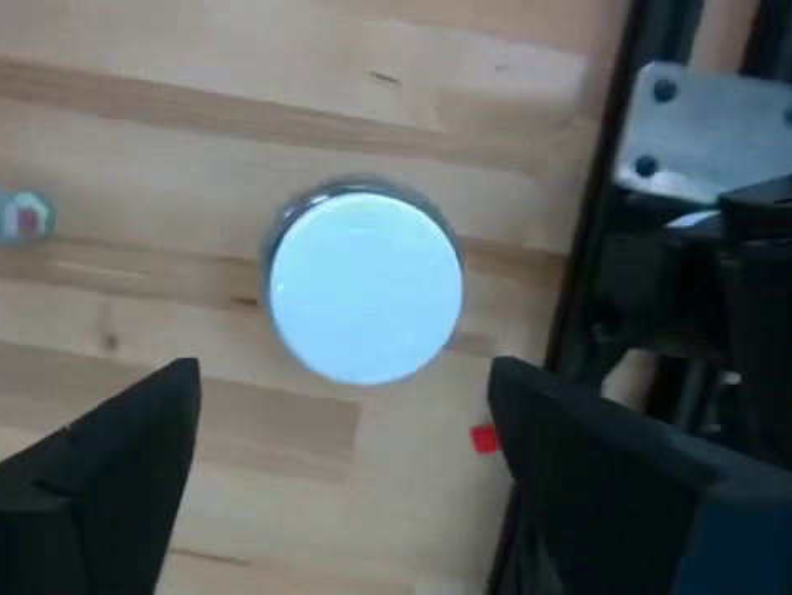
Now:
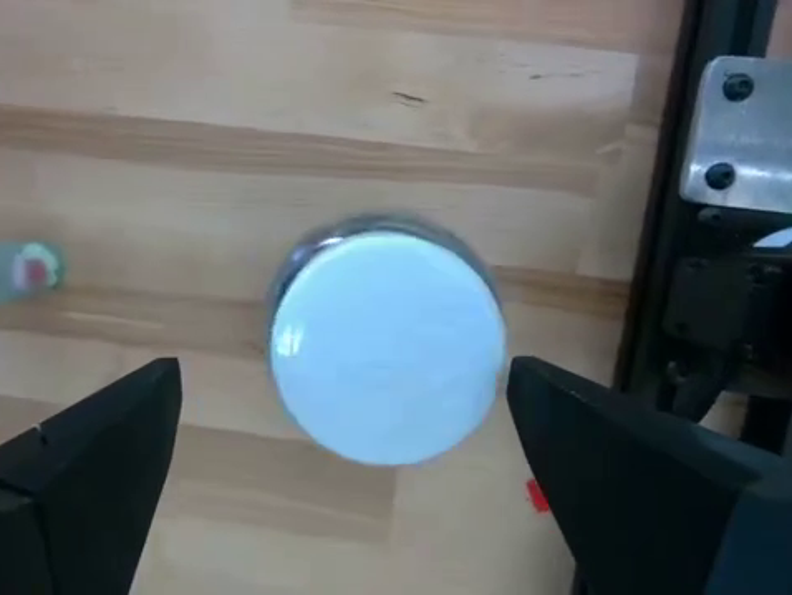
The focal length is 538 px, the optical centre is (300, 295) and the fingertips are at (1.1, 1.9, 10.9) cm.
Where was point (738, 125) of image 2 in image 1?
[663, 123]
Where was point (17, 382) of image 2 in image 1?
[1, 326]
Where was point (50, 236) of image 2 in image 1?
[41, 186]
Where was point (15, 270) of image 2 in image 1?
[8, 218]
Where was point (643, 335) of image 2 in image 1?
[575, 303]
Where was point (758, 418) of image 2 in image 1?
[664, 374]
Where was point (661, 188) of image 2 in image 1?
[598, 174]
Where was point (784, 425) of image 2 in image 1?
[684, 375]
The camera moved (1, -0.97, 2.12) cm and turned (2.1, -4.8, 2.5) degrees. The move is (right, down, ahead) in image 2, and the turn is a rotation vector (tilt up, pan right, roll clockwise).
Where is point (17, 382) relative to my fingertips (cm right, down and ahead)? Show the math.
In image 1: (1, 326)
Lens distortion: small
With the camera's turn undone = (1, 326) rotated by (-2.1, 4.8, -2.5) degrees = (59, 356)
Disparity in x = 59 − 17 = 42 px
Pixels from centre = 59 − 300 = -241 px
Depth = (focal length × move right − pixels from centre × move ahead) / disparity = (538 × 1 − (-241) × 2.12) / 42 = (538 − (-510.92)) / 42 = 1048.92 / 42 = 25.0 cm
Right of the camera ≈ -13.3 cm
Down from the camera ≈ 4.0 cm
Offset = (right, down, depth) − fingertips = (-13.3, 4.0, 25.0) − (1.1, 1.9, 10.9) = (-14.4, 2.1, 14.1) cm
Is that point where the fingertips would close? no
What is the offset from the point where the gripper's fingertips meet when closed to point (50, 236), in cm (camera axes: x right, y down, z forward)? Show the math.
In image 1: (41, 186)
Lens distortion: small
With the camera's turn undone = (41, 186) rotated by (-2.1, 4.8, -2.5) degrees = (92, 220)
Disparity in x = 92 − 50 = 42 px
Pixels from centre = 92 − 300 = -208 px
Depth = (focal length × move right − pixels from centre × move ahead) / disparity = (538 × 1 − (-208) × 2.12) / 42 = (538 − (-440.96)) / 42 = 978.96 / 42 = 23.3 cm
Right of the camera = (x − centre x) × depth / focal length = (50 − 300) × 23.3 / 538 = -10.8 cm
Down from the camera = (y − centre y) × depth / focal length = (236 − 295) × 23.3 / 538 = -2.6 cm
Offset = (right, down, depth) − fingertips = (-10.8, -2.6, 23.3) − (1.1, 1.9, 10.9) = (-11.9, -4.5, 12.4) cm
Is that point where the fingertips would close? no
